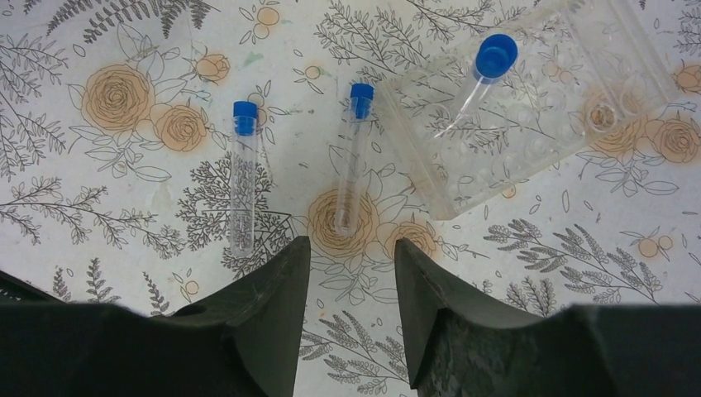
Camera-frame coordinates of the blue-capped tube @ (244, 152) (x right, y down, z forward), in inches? (-2.4, -1.1, 8.0)
